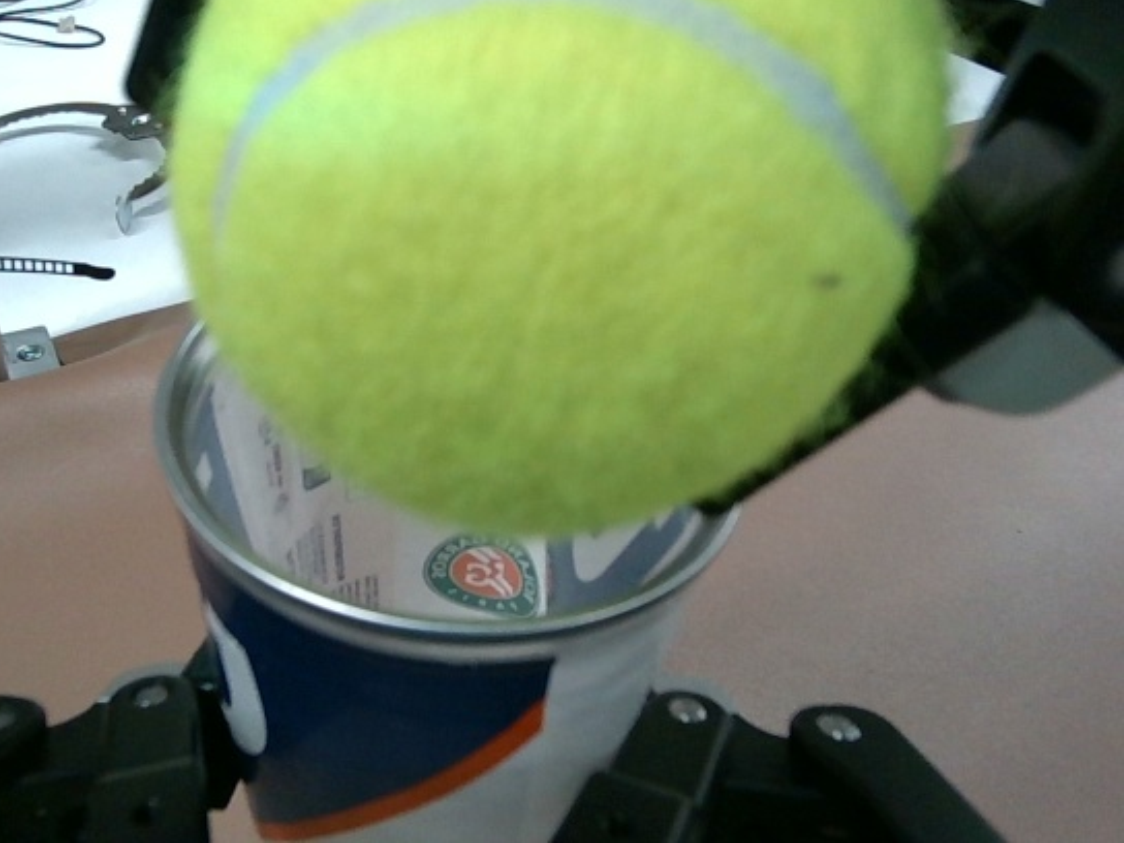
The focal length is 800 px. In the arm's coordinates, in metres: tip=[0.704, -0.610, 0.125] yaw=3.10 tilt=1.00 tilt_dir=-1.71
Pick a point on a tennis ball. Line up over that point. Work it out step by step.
Tennis ball: pixel (556, 151)
Spot straight below the gripper: (419, 658)
Offset right in the image ≈ -0.002 m
Offset up in the image ≈ -0.035 m, ignoring height (the point only appears above the landing spot because of the viewpoint)
Image right, in the arm's axes = (cos(yaw), sin(yaw)) = (cos(3.10), sin(3.10)) = (-0.999, 0.042)
Image up, in the arm's axes = (-sin(yaw), cos(yaw)) = (-0.042, -0.999)
Move = offset right × image right + offset up × image up = -0.002 × (-0.999, 0.042) + (-0.035) × (-0.042, -0.999) = (0.003, 0.035) m
Target = tip + move = (0.704, -0.610) + (0.003, 0.035) = (0.707, -0.575) m
Length of the move = √(0.003² + 0.035²) = 0.035 m
Lined up already (within 0.02 m)? 0.035 ≥ 0.02, so no
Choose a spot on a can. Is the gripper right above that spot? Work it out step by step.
Can: pixel (432, 678)
Spot straight below the gripper: (419, 658)
Offset right in the image ≈ -0.004 m
Offset up in the image ≈ -0.046 m
Image right, in the arm's axes = (cos(yaw), sin(yaw)) = (cos(3.10), sin(3.10)) = (-0.999, 0.042)
Image up, in the arm's axes = (-sin(yaw), cos(yaw)) = (-0.042, -0.999)
Move = offset right × image right + offset up × image up = -0.004 × (-0.999, 0.042) + (-0.046) × (-0.042, -0.999) = (0.006, 0.046) m
Target = tip + move = (0.704, -0.610) + (0.006, 0.046) = (0.710, -0.564) m
Length of the move = √(0.006² + 0.046²) = 0.046 m
Lined up (within 0.02 m)? 0.046 ≥ 0.02, so no
